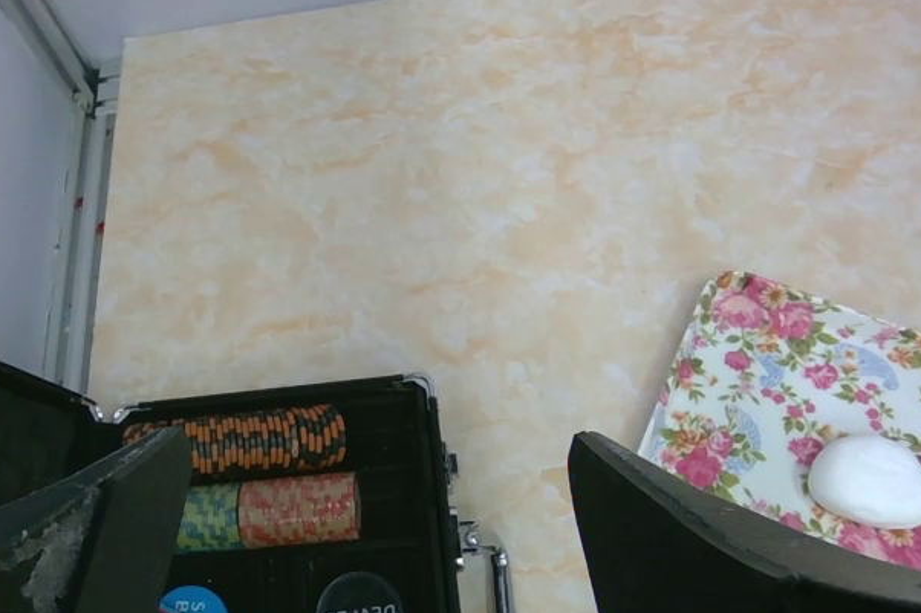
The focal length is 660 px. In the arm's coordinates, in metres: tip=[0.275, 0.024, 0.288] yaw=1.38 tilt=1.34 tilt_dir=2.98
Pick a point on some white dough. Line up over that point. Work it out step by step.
White dough: at (874, 485)
Spot straight below the gripper: (426, 594)
Error right in the picture ≈ 0.250 m
Error up in the picture ≈ 0.054 m
Picture right, in the arm's axes = (cos(yaw), sin(yaw)) = (cos(1.38), sin(1.38)) = (0.190, 0.982)
Picture up, in the arm's axes = (-sin(yaw), cos(yaw)) = (-0.982, 0.190)
Move = error right × picture right + error up × picture up = 0.250 × (0.190, 0.982) + 0.054 × (-0.982, 0.190) = (-0.006, 0.256) m
New position = tip + move = (0.275, 0.024) + (-0.006, 0.256) = (0.269, 0.280) m
Distance to move = √((-0.006)² + 0.256²) = 0.256 m
Already lined up (within 0.02 m)? 0.256 ≥ 0.02, so no
